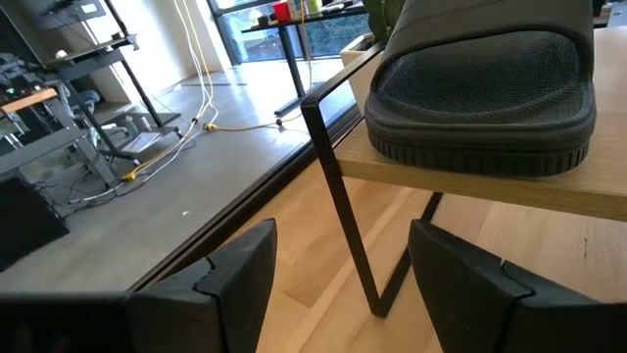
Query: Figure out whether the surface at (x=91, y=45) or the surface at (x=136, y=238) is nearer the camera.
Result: The surface at (x=136, y=238), it seems.
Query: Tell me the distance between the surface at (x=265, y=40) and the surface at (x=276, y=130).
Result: That's roughly 2.10 metres.
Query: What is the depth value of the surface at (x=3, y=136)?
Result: Approximately 2.20 metres.
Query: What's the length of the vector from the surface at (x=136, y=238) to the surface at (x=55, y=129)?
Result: 1.32 metres
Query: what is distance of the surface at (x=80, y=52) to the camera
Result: Roughly 2.40 metres from the viewpoint.
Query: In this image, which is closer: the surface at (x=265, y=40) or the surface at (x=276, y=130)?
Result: The surface at (x=276, y=130), by the look of it.
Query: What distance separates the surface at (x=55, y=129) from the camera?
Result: The depth is 2.43 metres.
